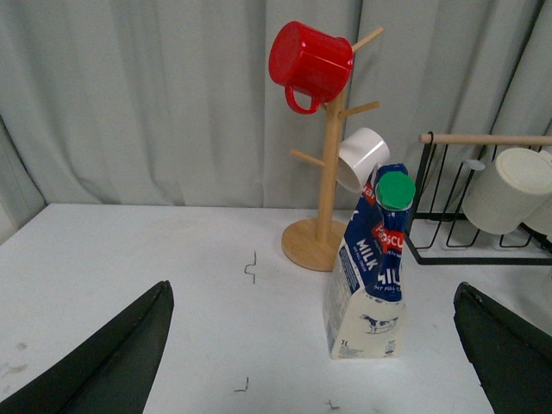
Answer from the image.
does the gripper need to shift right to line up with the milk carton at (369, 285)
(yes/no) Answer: Yes
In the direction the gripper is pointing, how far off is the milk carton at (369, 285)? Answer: 157 mm
